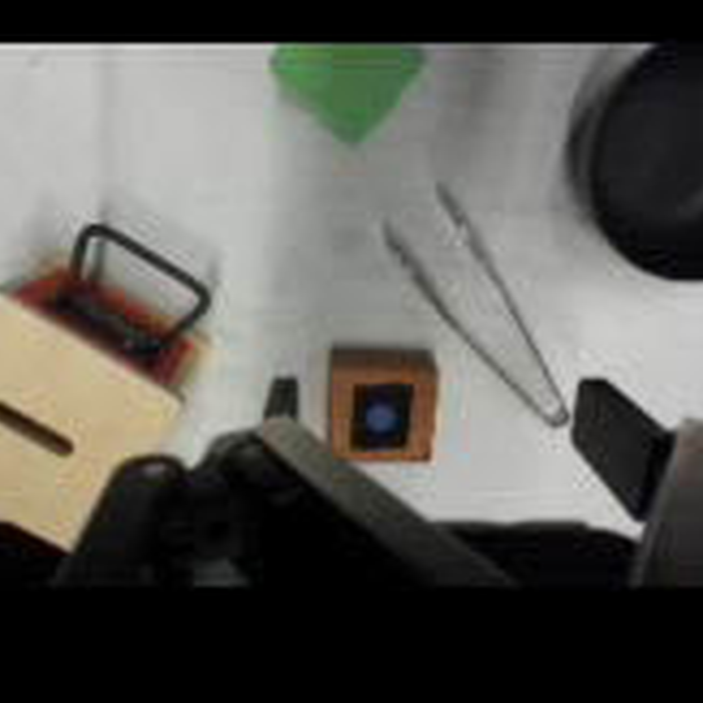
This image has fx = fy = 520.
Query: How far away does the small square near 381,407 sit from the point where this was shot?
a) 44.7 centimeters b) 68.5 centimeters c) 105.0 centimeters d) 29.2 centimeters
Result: a) 44.7 centimeters
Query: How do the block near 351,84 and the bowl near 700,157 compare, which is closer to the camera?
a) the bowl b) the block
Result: b) the block
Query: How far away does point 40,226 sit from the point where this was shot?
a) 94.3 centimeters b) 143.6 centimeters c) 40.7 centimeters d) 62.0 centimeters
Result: c) 40.7 centimeters
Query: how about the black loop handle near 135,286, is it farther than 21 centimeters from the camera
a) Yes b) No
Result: a) Yes
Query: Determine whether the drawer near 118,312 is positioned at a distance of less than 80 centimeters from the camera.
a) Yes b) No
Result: a) Yes
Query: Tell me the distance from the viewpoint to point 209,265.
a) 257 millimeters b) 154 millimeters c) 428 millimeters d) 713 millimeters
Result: c) 428 millimeters
